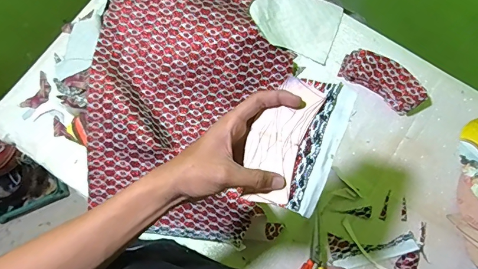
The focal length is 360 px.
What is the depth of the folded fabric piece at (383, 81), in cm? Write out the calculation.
Opposite edges: (346, 55), (425, 104)
True span: about 17.9 cm
Span in the image = sqrt((425 - 346)^2 + (104 - 55)^2) = 93 px
Depth = focal length * true span / span in the image = 360 * 17.9 / 93 = 69.3 cm
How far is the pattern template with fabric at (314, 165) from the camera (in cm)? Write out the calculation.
Opposite edges: (315, 81), (269, 203)
True span: about 13.5 cm
Span in the image = sqrt((315 - 269)^2 + (203 - 81)^2) = 130 px
Depth = focal length * true span / span in the image = 360 * 13.5 / 130 = 37.4 cm
